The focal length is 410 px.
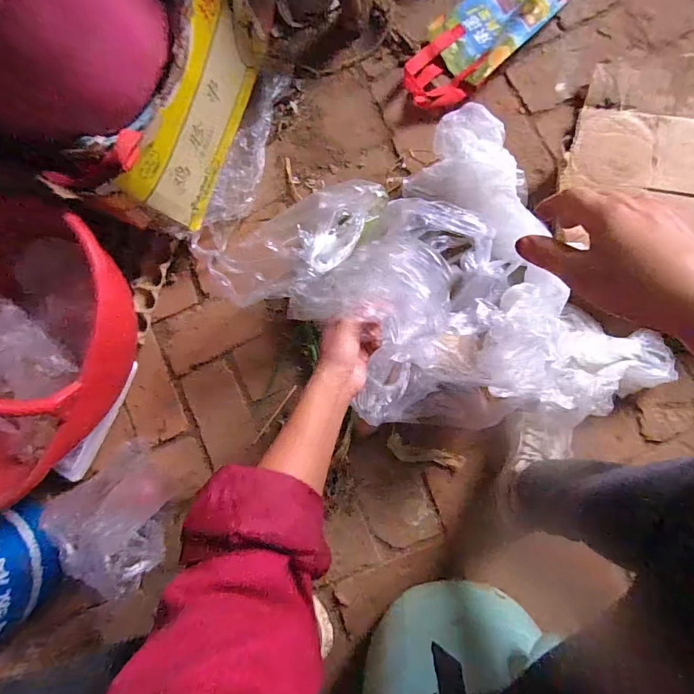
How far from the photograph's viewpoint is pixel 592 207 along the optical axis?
25.6 centimetres

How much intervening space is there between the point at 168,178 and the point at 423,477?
2.193 ft

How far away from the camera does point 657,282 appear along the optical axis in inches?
8.80

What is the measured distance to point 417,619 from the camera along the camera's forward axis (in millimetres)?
638

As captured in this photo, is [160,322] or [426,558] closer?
[426,558]

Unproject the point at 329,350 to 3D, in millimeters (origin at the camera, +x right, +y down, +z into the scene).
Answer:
(-20, 4, 456)

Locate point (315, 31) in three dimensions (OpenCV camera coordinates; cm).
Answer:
(-6.4, -63.4, 79.9)

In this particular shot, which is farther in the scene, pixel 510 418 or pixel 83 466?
pixel 83 466

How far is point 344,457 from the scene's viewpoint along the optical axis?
748 millimetres

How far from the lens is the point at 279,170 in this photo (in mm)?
823

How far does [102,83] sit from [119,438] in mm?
659

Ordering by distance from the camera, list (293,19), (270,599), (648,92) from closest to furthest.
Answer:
(270,599), (648,92), (293,19)

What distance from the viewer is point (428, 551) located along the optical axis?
75.4 centimetres

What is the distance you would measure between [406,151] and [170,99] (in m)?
0.426

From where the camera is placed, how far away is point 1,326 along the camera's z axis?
27.78 inches

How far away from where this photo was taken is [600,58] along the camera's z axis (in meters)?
0.723

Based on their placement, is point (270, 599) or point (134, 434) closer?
point (270, 599)

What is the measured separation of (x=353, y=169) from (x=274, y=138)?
0.174 m

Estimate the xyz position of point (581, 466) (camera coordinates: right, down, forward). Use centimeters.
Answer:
(28.2, 14.4, 50.0)

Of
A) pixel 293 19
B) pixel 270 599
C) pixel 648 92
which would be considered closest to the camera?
pixel 270 599

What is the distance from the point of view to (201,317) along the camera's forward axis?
830mm

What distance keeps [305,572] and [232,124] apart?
0.772 m

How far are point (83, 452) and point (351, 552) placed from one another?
577mm
